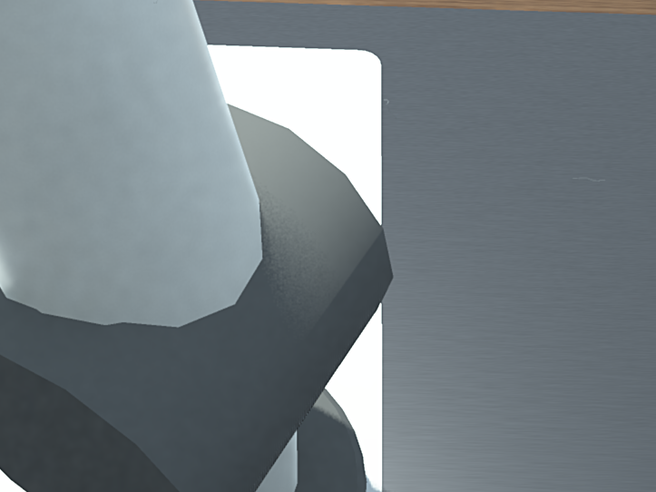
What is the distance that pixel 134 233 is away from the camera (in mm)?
284

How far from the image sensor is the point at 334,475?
1.469 ft

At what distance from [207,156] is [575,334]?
30.2cm

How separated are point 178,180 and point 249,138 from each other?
70 millimetres

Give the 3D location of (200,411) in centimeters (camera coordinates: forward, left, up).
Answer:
(30.5, 3.6, -4.7)

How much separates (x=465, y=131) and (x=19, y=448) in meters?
0.364

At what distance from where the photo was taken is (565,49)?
26.82 inches

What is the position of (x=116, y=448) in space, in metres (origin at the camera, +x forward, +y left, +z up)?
(0.300, 0.059, -0.057)

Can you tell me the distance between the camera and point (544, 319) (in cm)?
54.6

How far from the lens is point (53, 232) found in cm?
27.8

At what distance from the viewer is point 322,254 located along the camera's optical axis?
13.54 inches

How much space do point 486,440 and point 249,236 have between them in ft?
0.743

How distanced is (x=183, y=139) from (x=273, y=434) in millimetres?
102

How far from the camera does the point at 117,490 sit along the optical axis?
1.063ft

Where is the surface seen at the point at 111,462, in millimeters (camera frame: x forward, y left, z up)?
(310, 62, -62)

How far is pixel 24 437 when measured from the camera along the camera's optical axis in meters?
0.335

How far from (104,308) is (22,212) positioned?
0.124ft

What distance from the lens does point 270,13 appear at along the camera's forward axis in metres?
0.699
